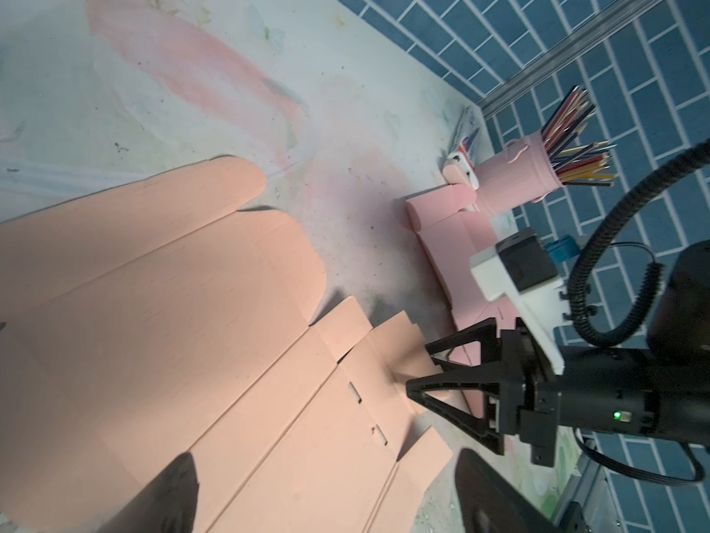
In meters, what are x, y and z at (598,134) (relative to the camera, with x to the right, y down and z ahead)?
(0.481, -0.242, 0.678)

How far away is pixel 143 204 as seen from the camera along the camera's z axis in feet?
0.593

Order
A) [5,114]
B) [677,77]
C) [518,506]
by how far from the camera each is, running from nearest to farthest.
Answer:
1. [518,506]
2. [5,114]
3. [677,77]

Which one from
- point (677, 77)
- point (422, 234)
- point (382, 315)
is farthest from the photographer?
point (677, 77)

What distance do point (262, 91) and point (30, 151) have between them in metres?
0.185

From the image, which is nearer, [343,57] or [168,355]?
[168,355]

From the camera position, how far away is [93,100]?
0.180 meters

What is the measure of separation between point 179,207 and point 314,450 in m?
0.189

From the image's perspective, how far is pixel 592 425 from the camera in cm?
22.1

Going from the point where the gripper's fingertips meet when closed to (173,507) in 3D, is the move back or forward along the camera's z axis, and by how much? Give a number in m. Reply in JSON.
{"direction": "back", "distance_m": 0.022}

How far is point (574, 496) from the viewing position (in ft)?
1.694

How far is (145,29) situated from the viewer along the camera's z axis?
0.220 meters

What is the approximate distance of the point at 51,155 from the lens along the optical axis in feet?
0.510

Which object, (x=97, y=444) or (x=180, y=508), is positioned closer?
(x=180, y=508)

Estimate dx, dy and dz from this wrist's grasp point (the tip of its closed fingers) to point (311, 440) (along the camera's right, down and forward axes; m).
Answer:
(-0.022, 0.063, 0.123)

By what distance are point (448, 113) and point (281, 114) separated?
41.9 cm

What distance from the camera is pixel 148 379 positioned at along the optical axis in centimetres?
15.4

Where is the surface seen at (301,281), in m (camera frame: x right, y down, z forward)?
(-0.047, 0.013, 0.249)

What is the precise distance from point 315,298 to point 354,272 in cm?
5.9

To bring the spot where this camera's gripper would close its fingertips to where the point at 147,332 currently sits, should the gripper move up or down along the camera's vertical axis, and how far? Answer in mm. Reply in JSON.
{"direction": "up", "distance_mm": 22}

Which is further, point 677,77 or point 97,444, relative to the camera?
point 677,77

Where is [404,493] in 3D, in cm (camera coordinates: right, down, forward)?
(4.3, 19.0, 26.0)

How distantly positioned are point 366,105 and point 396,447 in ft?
1.229

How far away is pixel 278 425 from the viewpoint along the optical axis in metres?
0.198

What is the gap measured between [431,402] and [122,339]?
0.765ft

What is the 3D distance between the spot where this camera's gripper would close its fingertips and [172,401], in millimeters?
119

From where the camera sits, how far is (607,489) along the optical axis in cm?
63.9
